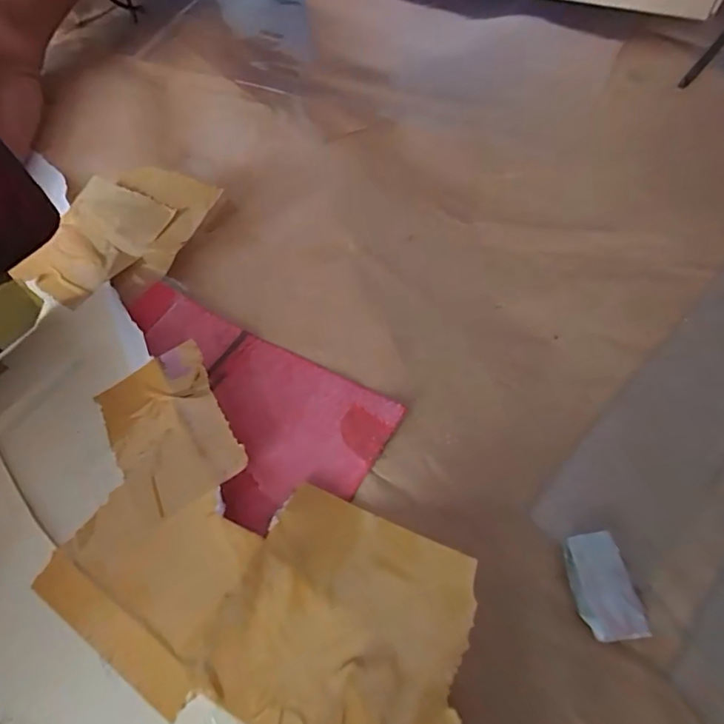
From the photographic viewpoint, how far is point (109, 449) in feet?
0.42

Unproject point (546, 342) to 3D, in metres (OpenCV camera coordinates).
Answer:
(0.058, -0.006, 0.144)

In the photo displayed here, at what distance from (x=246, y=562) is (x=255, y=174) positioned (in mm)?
162

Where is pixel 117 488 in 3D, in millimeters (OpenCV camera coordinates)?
(-65, 33, 120)

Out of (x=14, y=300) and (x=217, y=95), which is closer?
(x=14, y=300)

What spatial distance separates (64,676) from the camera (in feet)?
0.33

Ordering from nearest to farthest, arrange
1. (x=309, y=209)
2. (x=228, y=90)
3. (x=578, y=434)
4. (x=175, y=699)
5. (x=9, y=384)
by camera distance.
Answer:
(x=175, y=699)
(x=578, y=434)
(x=9, y=384)
(x=309, y=209)
(x=228, y=90)

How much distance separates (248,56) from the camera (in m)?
0.27

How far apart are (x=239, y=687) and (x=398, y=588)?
0.04m

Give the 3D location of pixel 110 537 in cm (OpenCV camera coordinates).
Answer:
(-6.3, 4.4, 11.4)

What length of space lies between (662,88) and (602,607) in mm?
241

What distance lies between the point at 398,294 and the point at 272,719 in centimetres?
11.7

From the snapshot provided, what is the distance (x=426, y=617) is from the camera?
9.2cm

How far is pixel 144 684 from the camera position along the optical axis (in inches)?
3.82

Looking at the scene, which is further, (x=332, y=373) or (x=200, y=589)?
(x=332, y=373)

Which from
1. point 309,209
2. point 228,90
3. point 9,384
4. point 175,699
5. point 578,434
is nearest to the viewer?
point 175,699

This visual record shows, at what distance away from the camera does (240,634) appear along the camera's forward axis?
0.10m

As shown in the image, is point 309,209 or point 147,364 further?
point 309,209

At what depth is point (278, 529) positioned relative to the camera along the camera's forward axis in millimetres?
110

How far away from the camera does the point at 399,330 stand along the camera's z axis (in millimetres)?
142

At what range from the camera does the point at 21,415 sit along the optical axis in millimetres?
138

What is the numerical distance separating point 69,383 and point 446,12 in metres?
0.29

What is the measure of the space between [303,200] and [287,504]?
0.411ft
